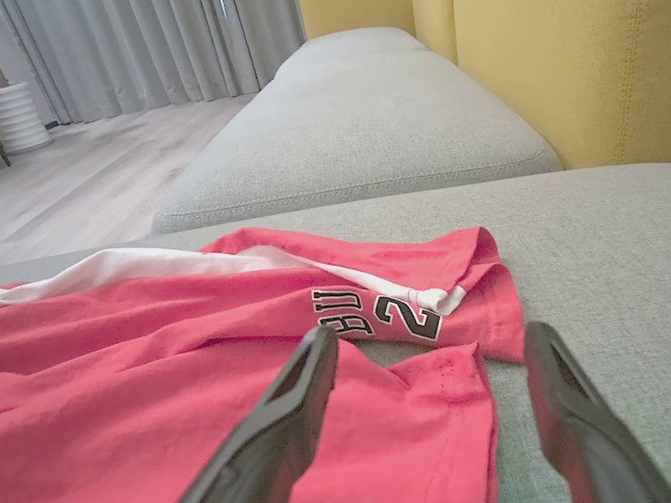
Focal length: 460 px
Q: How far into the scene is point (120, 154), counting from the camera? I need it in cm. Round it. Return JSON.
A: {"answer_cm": 257}
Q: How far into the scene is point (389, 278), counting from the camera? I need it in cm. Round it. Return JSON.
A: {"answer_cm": 25}
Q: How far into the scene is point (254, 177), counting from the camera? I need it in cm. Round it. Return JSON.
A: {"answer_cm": 63}
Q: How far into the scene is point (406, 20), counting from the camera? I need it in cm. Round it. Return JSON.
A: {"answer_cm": 247}
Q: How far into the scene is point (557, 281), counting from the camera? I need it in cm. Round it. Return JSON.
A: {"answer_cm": 25}
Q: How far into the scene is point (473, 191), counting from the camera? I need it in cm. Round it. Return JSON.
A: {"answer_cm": 41}
